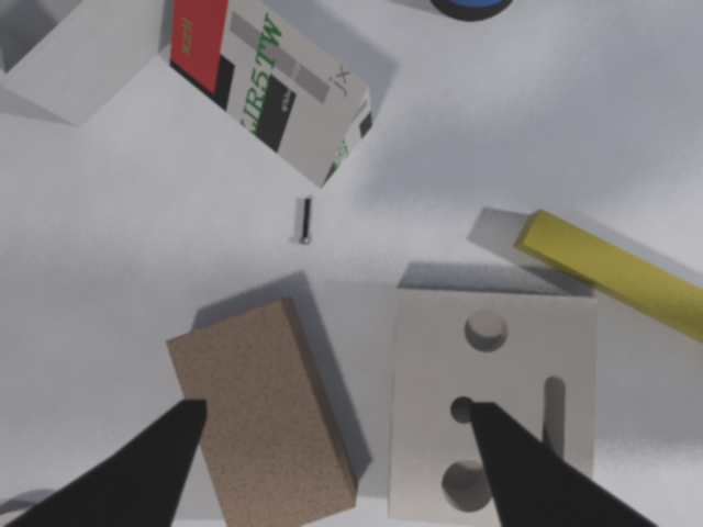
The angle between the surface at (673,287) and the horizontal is 0 deg.
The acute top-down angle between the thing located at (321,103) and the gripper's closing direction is 39 deg.
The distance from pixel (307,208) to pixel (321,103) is 6.1 cm.
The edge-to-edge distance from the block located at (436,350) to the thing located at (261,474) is 1.7 cm.
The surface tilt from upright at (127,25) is 0 deg.
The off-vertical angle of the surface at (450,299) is 90 deg.
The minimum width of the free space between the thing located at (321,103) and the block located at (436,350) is 7.6 cm.
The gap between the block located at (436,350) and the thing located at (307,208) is 5.8 cm.
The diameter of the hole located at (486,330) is 2.3 cm.
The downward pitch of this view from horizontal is 85 deg.
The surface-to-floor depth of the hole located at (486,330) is 1.3 cm.
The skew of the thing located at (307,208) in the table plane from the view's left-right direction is 86 deg.
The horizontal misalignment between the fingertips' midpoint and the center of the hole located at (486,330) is 6.6 cm.
